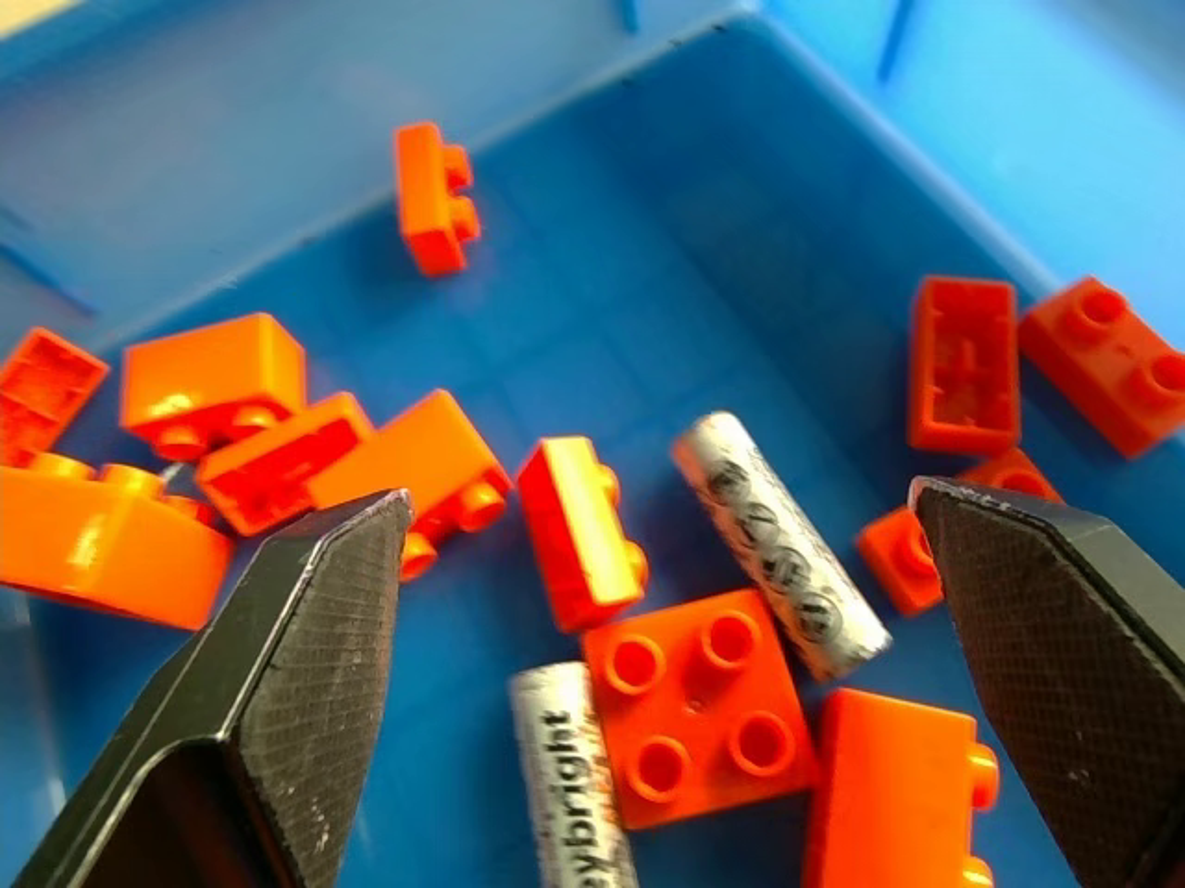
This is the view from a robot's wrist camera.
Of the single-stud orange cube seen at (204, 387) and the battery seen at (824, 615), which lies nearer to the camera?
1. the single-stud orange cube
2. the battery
2
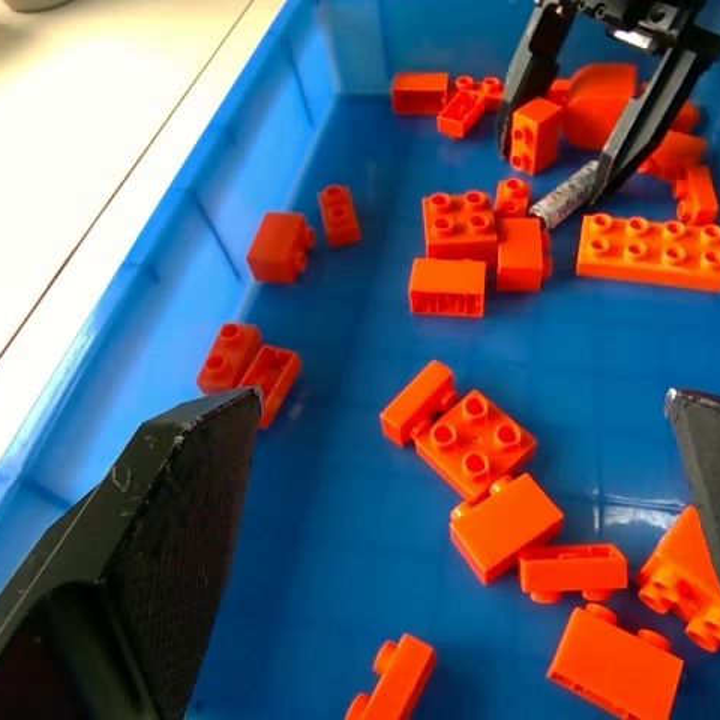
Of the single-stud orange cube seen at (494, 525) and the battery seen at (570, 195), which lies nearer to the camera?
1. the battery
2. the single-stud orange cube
2
